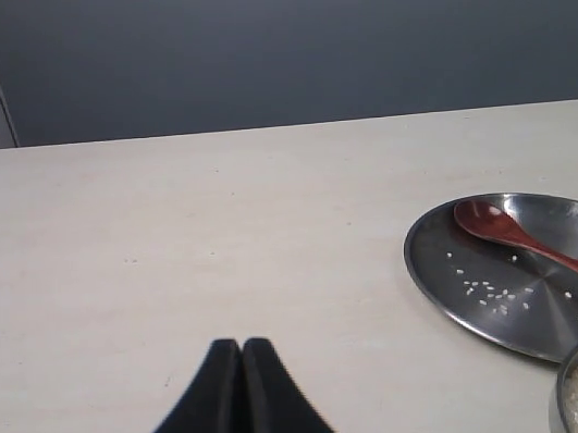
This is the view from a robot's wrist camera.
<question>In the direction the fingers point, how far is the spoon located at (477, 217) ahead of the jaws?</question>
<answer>I'd say 34.6 centimetres.</answer>
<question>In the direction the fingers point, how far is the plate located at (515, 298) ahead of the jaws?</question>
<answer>I'd say 25.5 centimetres.</answer>
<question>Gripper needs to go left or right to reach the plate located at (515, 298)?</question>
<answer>Right, as far as I can tell.</answer>
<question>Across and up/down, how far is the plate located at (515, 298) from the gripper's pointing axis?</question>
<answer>The in-plane displacement from the gripper axis to the plate located at (515, 298) amounts to 20.4 centimetres to the right and 11.0 centimetres down.</answer>
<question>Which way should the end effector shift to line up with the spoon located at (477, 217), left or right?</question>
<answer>Right for the spoon located at (477, 217).</answer>
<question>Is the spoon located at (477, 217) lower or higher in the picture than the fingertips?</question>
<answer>In the picture, the spoon located at (477, 217) appears higher than the fingertips.</answer>
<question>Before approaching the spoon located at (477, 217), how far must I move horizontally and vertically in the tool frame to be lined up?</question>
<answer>Go 21.0 centimetres to the right and 7.7 centimetres down.</answer>
